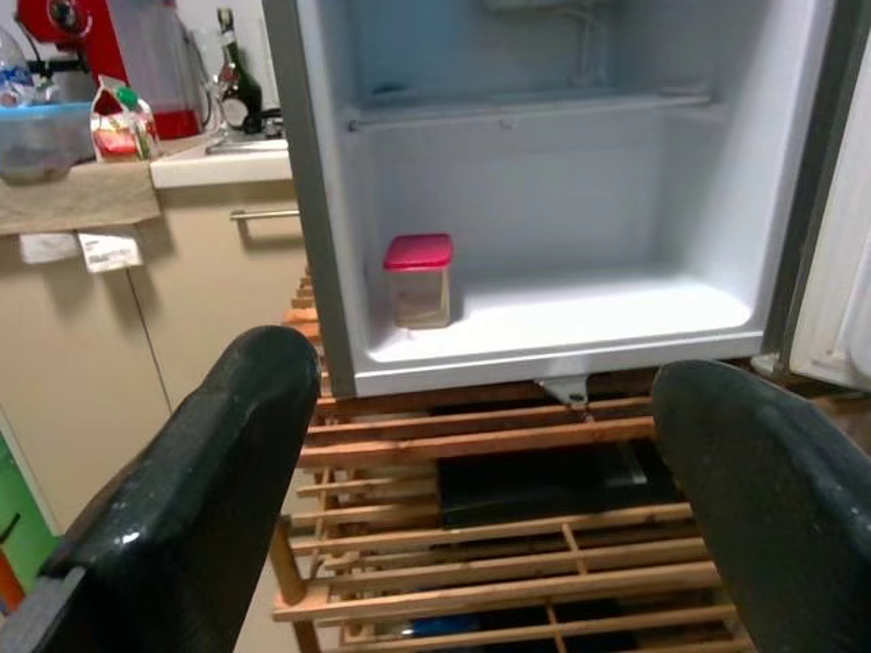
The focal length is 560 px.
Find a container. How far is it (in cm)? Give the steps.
Position in the image: (418, 278)
Edge pixels: (389, 280), (449, 280)
Size in the image = 449 − 389 = 60 px
Real size ≈ 5.4 cm
Depth = focal length × real size ÷ size in the image = 560 × 5.4 ÷ 60 = 50.4 cm
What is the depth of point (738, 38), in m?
0.463
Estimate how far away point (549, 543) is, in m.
0.585
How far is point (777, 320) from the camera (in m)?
0.471
